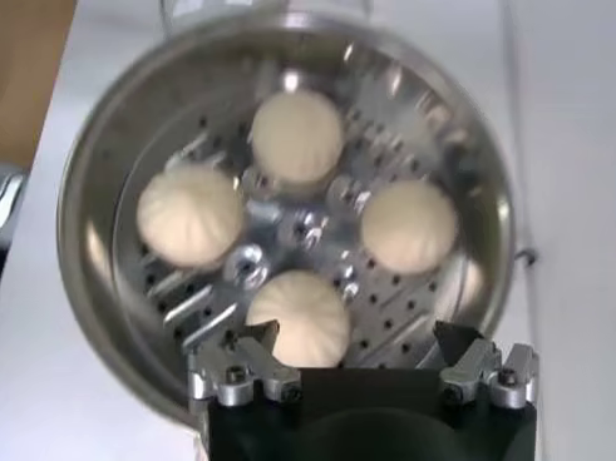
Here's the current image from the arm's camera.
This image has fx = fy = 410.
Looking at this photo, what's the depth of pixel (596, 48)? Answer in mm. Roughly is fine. 599 mm.
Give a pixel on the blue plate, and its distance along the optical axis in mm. I can't answer that: there isn't a blue plate in the photo.
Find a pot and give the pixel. (108, 150)
